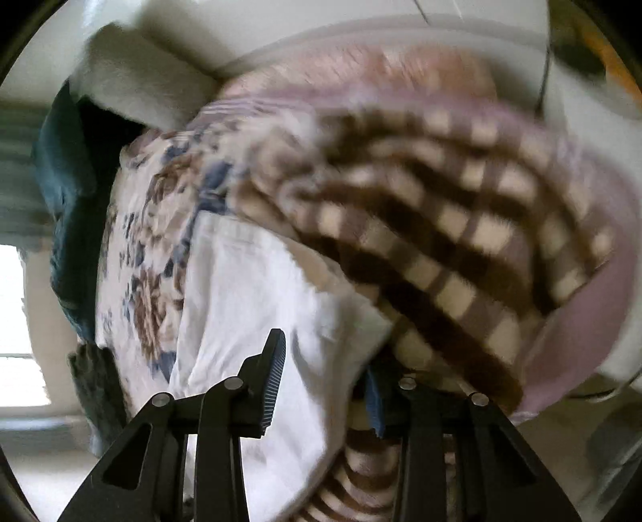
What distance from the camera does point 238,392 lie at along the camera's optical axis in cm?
6.5

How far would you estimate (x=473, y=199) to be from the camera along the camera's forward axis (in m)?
0.10

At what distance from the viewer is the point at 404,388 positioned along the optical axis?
0.07 m

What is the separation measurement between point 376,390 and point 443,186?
0.325 feet

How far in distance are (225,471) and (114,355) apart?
0.63 metres

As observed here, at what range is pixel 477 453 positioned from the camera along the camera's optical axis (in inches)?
1.57

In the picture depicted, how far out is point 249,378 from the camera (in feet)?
0.25

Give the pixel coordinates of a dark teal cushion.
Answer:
[69,225]

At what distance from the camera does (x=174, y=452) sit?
0.147 feet

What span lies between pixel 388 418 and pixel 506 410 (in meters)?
0.07

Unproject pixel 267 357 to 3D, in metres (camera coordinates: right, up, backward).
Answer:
(-0.019, -0.032, -0.088)

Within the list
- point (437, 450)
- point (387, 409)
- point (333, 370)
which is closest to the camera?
point (437, 450)

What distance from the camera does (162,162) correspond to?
33.3 centimetres

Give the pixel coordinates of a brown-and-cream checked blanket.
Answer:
[441,248]

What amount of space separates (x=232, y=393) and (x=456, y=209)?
12.0cm

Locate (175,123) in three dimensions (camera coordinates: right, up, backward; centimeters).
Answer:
(-24.5, 25.4, -31.3)

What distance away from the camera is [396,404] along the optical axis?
0.212ft

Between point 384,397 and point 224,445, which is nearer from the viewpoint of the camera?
point 224,445
